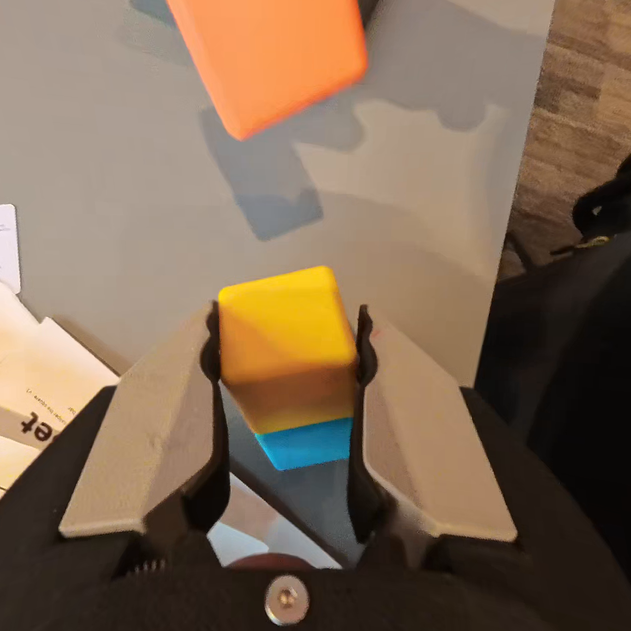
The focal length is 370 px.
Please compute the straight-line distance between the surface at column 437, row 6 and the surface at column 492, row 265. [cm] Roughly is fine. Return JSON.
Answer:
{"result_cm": 19}
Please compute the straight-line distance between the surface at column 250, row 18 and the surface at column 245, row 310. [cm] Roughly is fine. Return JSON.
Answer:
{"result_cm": 8}
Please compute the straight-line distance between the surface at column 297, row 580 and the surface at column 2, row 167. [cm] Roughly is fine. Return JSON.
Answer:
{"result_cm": 27}
